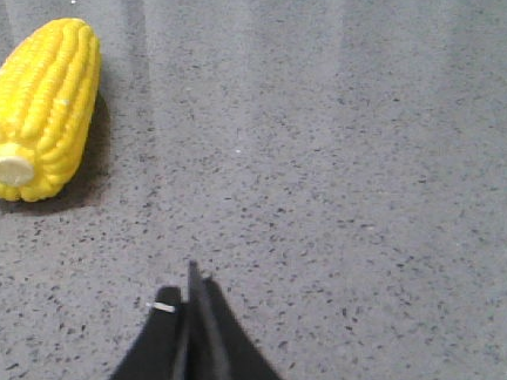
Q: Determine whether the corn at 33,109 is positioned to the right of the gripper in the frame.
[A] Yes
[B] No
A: [B]
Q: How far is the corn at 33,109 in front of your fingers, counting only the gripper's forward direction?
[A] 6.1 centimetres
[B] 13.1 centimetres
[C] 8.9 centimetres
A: [B]
